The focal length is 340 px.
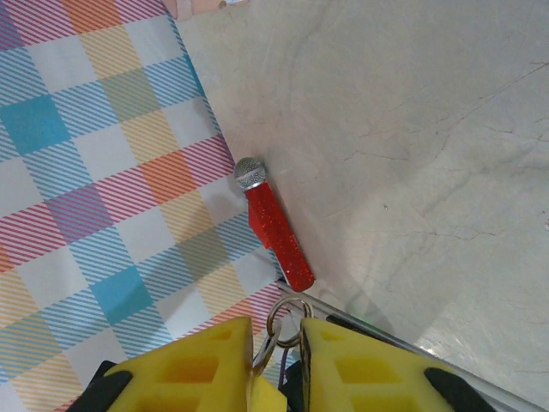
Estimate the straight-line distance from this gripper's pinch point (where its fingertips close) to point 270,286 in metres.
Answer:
0.687

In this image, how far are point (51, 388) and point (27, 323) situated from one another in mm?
128

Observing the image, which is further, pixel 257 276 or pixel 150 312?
pixel 257 276

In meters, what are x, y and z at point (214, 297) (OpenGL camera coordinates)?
(-0.120, -0.191, -0.715)

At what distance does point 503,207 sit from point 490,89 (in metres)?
0.077

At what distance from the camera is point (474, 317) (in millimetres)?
283

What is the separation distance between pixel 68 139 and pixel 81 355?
40.3 centimetres

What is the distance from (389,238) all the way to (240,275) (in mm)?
455

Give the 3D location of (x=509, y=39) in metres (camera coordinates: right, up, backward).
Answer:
(0.127, 0.089, -0.178)

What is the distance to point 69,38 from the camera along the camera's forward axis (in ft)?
2.029

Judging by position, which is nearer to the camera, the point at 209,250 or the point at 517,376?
the point at 517,376

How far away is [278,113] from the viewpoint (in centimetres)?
42.7

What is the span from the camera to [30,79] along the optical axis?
59.6 cm

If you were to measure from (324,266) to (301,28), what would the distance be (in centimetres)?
32.3

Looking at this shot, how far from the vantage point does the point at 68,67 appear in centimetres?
61.8

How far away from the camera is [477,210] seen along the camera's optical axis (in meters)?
0.239

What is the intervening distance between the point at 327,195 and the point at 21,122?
1.826 ft

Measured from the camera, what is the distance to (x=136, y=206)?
659 millimetres

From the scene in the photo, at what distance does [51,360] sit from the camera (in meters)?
0.604

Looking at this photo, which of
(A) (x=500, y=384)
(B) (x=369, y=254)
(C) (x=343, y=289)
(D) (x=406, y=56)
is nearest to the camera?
(D) (x=406, y=56)

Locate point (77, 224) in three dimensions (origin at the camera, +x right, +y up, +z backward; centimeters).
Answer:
(-35.8, -3.2, -62.1)

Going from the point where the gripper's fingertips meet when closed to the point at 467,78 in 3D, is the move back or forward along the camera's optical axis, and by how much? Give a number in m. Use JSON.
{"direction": "forward", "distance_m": 0.112}

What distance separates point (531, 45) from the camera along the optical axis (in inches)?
6.72

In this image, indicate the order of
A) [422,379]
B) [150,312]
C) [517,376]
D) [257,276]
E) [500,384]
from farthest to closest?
1. [257,276]
2. [150,312]
3. [500,384]
4. [517,376]
5. [422,379]

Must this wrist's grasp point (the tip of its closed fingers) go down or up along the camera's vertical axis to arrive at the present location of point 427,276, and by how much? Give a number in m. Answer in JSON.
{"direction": "down", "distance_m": 0.030}

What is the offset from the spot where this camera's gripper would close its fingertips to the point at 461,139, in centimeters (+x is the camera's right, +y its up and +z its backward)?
(12.7, 8.1, -13.3)

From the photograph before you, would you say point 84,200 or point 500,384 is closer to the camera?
point 500,384
